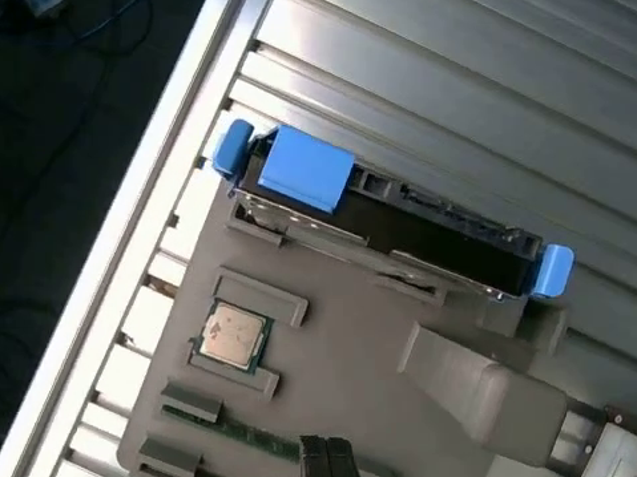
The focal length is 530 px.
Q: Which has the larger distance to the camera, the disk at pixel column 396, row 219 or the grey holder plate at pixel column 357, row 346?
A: The grey holder plate.
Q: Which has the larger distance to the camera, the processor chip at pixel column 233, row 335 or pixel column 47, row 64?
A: Pixel column 47, row 64.
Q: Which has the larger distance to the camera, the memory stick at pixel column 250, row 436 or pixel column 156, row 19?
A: Pixel column 156, row 19.
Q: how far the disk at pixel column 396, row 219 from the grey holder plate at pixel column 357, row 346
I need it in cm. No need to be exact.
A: 16 cm.
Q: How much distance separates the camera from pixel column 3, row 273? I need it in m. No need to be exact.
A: 1.07 m.
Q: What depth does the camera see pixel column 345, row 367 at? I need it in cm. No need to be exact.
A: 32 cm.
